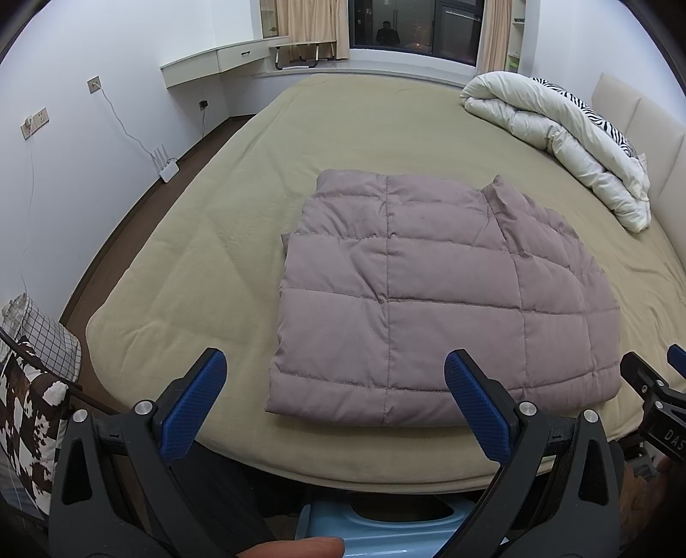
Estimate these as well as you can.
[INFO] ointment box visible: No.
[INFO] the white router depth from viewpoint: 1.47 metres.
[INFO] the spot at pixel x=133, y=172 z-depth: 1.22 metres.
